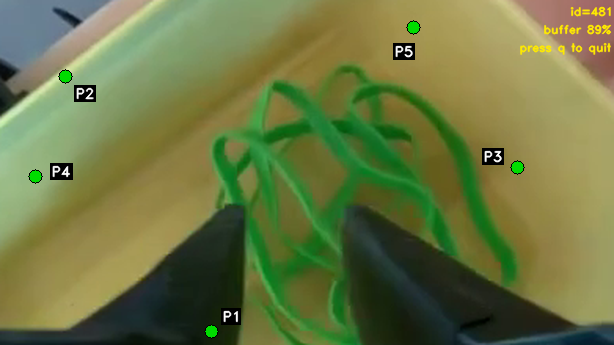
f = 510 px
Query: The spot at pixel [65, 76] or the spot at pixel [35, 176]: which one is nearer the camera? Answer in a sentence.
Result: The spot at pixel [65, 76] is closest.
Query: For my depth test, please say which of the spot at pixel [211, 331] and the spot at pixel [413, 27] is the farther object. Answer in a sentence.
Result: My answer is the spot at pixel [413, 27].
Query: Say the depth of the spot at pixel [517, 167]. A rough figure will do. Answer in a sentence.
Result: It's 17 cm away.
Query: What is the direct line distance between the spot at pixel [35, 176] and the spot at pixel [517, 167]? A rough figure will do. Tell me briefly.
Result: Best guess: 15 cm.
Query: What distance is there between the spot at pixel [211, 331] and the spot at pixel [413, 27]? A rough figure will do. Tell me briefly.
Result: Looks like 12 cm.
